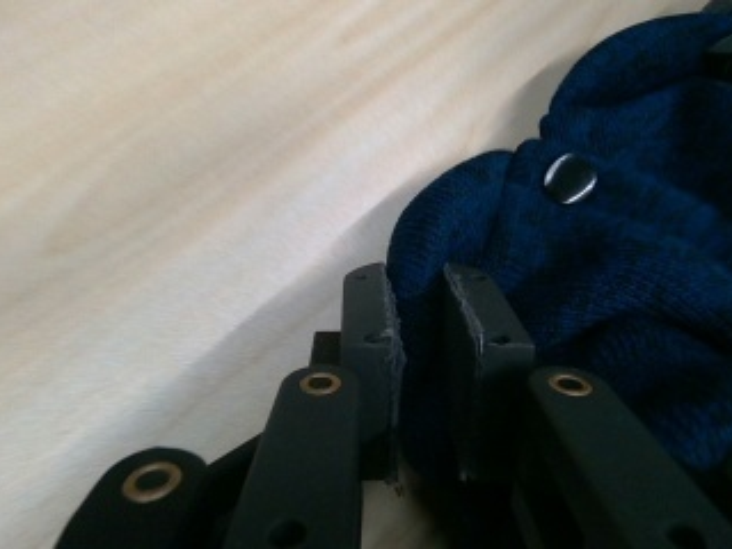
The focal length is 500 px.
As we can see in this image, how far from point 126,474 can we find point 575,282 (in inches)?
3.13

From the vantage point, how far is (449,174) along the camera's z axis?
104 mm

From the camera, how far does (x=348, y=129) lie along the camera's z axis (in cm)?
14.3

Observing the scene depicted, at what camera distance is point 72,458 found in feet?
0.338

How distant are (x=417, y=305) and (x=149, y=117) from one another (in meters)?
0.092

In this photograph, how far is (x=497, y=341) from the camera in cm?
7.4

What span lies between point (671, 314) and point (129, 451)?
0.363ft

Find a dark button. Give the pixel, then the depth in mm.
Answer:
(570, 179), 111 mm

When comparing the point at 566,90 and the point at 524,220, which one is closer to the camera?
the point at 524,220

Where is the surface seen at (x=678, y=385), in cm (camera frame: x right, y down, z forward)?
(5.1, 1.8, 8.0)

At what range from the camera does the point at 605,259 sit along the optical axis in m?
0.094

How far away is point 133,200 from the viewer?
12.5cm

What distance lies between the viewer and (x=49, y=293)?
0.375 ft

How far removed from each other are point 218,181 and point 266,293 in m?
0.034

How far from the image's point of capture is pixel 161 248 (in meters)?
0.122

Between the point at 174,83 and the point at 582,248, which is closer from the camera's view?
the point at 582,248

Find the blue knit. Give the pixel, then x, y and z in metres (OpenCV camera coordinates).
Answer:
[664, 252], at (0.055, -0.004, 0.091)

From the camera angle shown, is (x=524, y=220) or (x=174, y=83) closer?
(x=524, y=220)

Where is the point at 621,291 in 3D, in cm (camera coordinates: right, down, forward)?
(4.7, 0.3, 9.0)
